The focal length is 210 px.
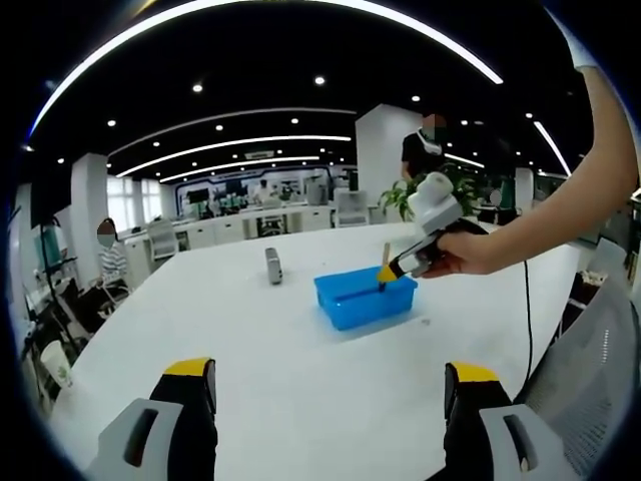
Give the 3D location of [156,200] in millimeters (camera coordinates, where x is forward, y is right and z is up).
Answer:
(4253, -4964, 1711)

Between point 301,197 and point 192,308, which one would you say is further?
point 301,197

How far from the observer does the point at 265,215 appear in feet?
9.66

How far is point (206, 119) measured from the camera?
2685 millimetres

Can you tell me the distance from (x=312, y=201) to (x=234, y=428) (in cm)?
358.7

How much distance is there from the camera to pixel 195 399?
5.6cm

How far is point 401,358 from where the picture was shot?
264 mm

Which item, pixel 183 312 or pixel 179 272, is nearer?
pixel 183 312

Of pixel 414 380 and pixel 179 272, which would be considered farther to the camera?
pixel 179 272

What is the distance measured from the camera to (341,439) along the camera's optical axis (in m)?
0.16

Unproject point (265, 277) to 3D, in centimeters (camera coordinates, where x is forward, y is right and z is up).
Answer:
(57.8, -18.9, -4.4)

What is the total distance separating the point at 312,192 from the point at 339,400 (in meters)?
3.54

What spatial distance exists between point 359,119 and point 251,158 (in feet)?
9.42

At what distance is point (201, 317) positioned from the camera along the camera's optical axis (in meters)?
0.37

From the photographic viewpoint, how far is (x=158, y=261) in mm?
2179

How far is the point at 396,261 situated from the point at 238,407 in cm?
30.3

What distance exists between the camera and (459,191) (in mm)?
651
